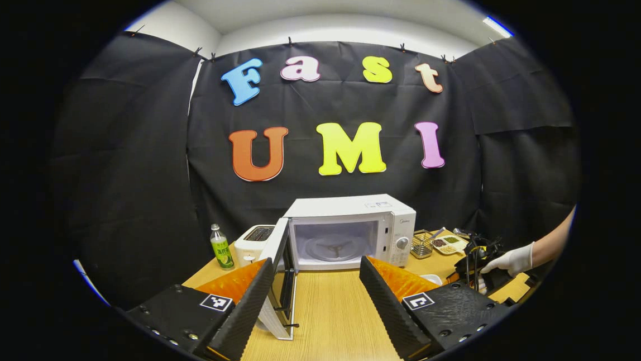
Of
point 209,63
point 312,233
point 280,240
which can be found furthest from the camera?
point 209,63

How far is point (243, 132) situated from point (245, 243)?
1.988 ft

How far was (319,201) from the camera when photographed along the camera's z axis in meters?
0.656

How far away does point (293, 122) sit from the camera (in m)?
0.832

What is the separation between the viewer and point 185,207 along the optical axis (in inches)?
26.53

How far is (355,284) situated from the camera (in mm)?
434

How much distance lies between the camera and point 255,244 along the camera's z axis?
0.451 meters

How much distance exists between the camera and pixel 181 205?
2.150ft

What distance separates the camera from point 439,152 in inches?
33.26

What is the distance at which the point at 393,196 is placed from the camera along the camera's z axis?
0.849 meters

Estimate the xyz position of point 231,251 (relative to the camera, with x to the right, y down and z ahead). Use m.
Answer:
(-0.362, 0.328, 0.614)

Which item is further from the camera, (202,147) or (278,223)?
(202,147)

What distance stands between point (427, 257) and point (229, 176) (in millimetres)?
947

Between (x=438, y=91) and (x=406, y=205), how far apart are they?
96.9 centimetres

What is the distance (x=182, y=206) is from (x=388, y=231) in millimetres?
885

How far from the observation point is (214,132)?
0.764 metres

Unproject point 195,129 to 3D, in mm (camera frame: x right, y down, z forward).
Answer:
(-651, -299, 730)

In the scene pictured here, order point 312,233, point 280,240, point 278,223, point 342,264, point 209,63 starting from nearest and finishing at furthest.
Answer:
1. point 280,240
2. point 278,223
3. point 342,264
4. point 312,233
5. point 209,63

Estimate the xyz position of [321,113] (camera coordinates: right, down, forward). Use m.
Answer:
(0.007, -0.380, 0.840)

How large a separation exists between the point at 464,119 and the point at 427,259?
97.5 cm

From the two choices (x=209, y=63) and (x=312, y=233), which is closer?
(x=312, y=233)

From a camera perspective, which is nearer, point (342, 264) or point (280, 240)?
point (280, 240)

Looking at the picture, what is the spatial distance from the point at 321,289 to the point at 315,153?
0.653 m
